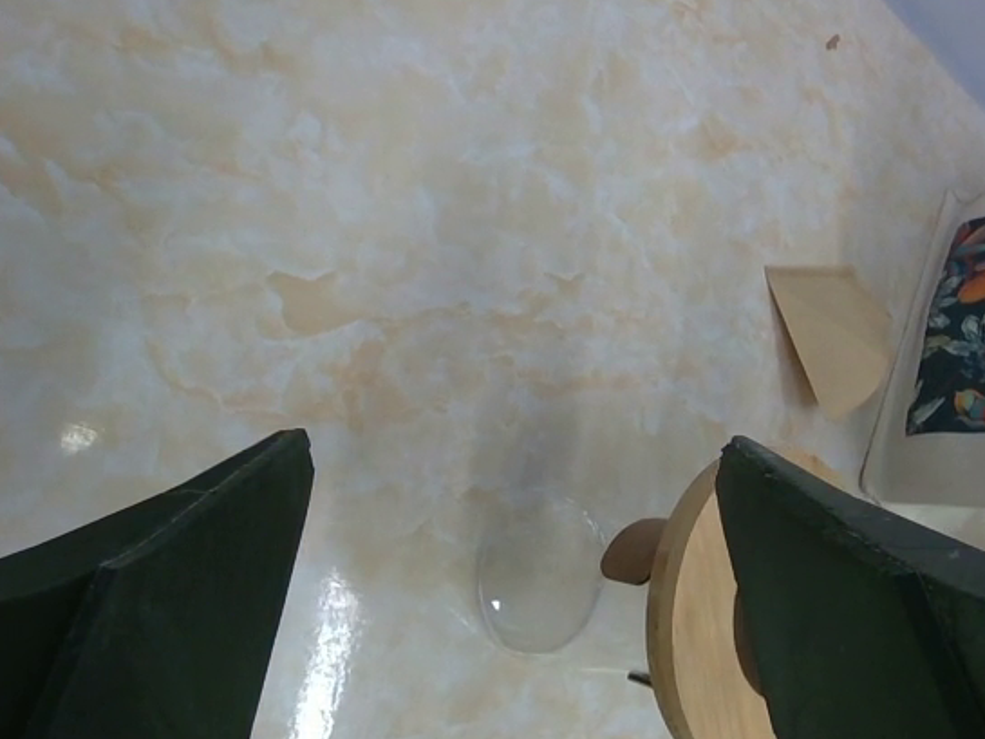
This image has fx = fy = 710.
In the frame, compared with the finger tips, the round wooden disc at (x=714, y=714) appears lower.
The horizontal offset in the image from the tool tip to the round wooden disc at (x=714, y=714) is 7 centimeters to the right.
